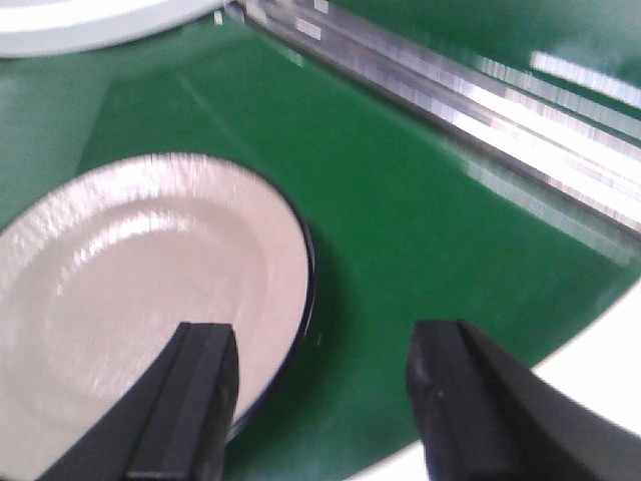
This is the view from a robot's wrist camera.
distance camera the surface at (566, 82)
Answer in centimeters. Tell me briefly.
I'd estimate 43.3 centimetres.
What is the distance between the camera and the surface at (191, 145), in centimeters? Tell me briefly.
Looks like 43.4 centimetres.
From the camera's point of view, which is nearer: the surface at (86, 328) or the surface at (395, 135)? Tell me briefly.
Pretty sure it's the surface at (86, 328).
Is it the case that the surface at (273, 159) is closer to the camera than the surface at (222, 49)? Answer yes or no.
Yes.
